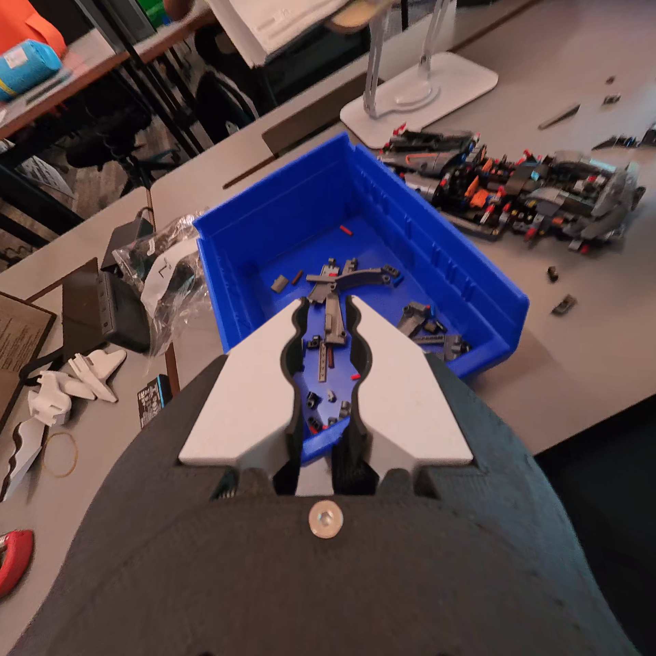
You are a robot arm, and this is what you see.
> Estimate the distance between the camera and the surface at (344,484). (in cm) No need to be exact. Format: JSON
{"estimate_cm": 24}
> Estimate the camera's range to the surface at (115,321). (in cm) No need to be exact. Format: JSON
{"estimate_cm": 35}
> how far away is the surface at (380,164) from the camera in this shot
(in cm) No need to be exact. Format: JSON
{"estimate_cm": 28}
> Could you estimate how far the surface at (283,407) is from the camera, in cm? No need to be exact. Format: JSON
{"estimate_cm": 8}
> At what distance from the camera does the surface at (217,634) appear, in cm? No need to be exact. Format: JSON
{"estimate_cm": 4}
